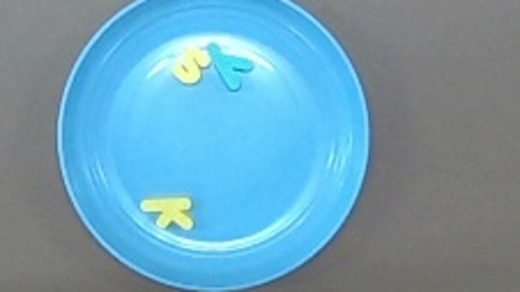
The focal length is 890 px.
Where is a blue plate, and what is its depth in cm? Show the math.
Pixel: (215, 120)
Edge pixels: (104, 27), (322, 244)
Span in the image = √((322 − 104)² + (244 − 27)²) = 308 px
Actual span ≈ 19.7 cm
Depth = focal length × actual span / span in the image = 890 × 19.7 / 308 = 56.9 cm
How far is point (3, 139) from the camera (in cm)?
58.7
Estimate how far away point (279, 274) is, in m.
0.579
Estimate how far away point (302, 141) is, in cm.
58.5
